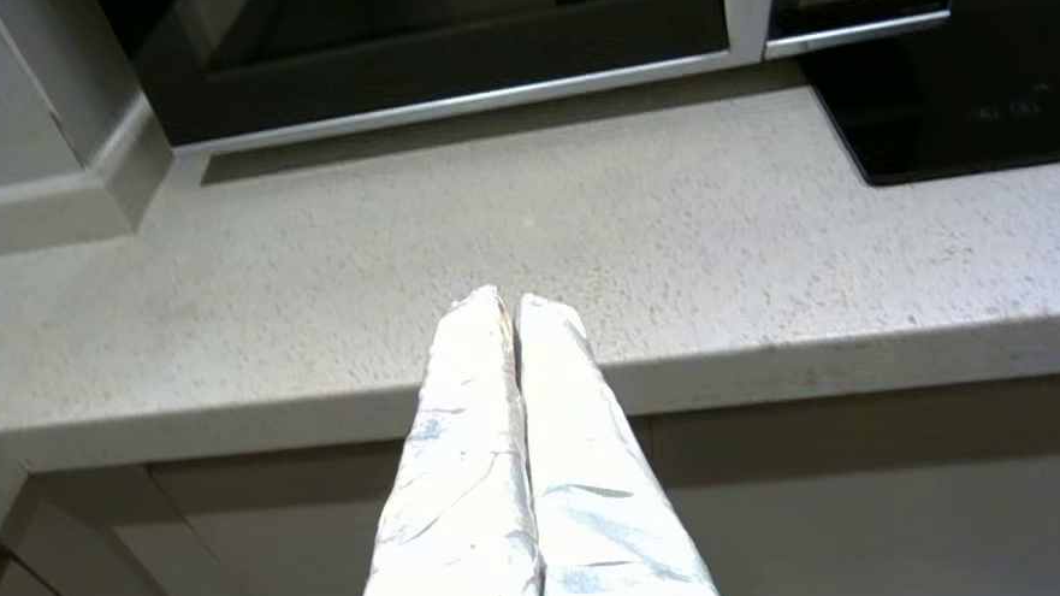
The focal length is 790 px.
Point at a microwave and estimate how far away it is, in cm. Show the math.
Position in the image: (312, 29)
Edge pixels: (117, 34), (884, 34)
Span in the image = 884 - 117 = 767 px
Physical span: about 46.2 cm
Distance = focal length * physical span / span in the image = 790 * 46.2 / 767 = 47.6 cm
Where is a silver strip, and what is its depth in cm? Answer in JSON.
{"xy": [813, 41], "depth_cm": 45.5}
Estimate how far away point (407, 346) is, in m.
0.402
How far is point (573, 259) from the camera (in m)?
0.417
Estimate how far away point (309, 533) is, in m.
0.498
